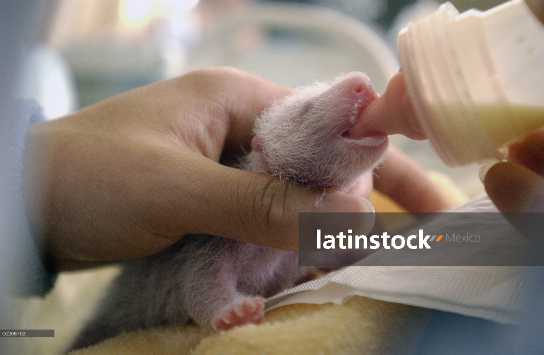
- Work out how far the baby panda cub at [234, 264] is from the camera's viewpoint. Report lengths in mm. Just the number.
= 259
